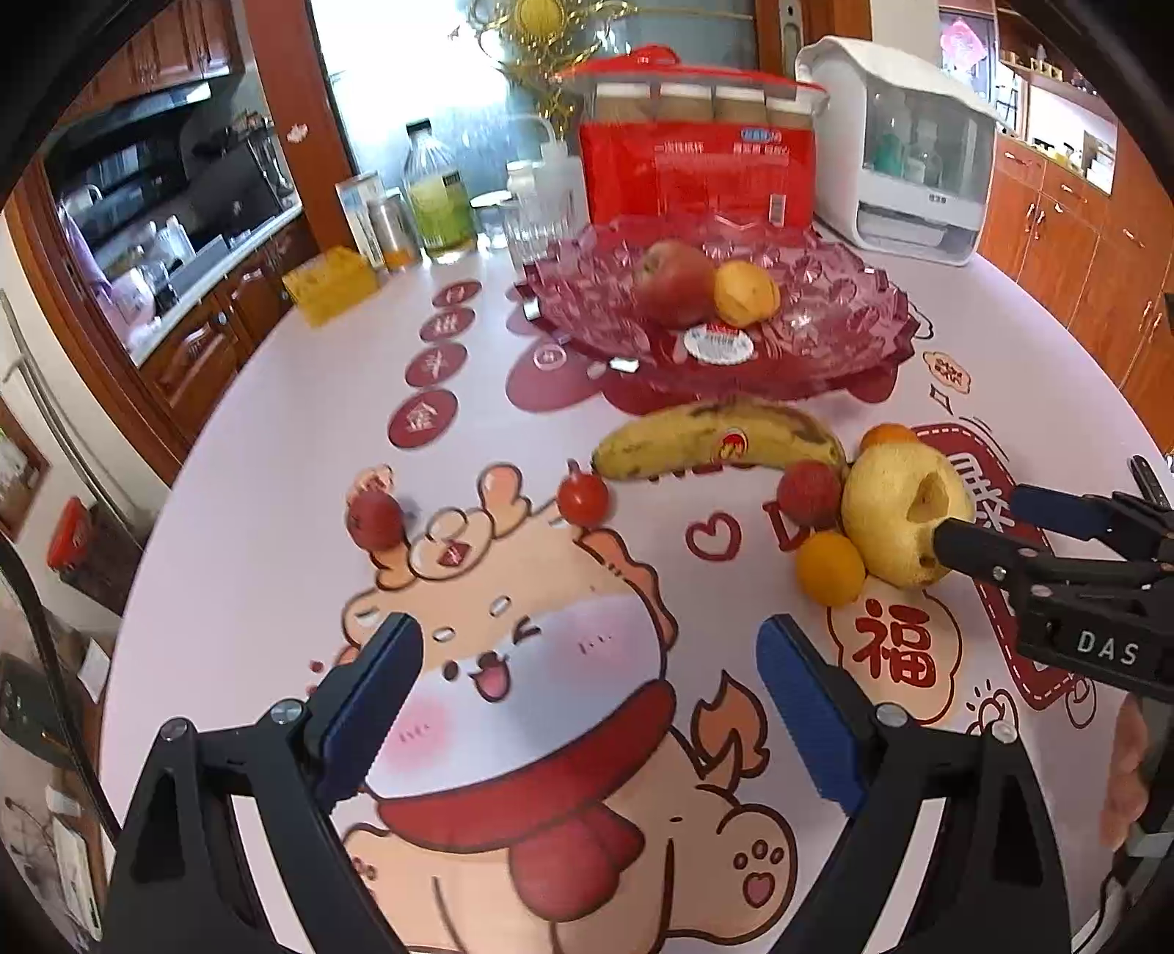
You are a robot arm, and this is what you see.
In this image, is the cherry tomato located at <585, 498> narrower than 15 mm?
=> no
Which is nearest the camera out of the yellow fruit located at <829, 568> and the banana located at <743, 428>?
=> yellow fruit
